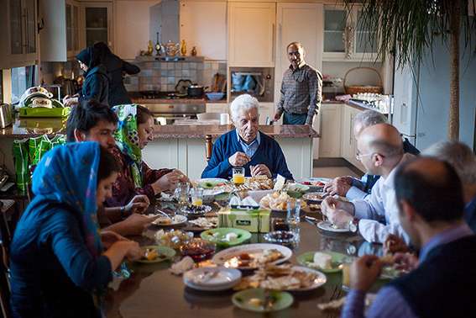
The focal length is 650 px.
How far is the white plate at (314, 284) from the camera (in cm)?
221.1
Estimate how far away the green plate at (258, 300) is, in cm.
205.3
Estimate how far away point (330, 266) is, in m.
2.410
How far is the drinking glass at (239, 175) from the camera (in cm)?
362.9
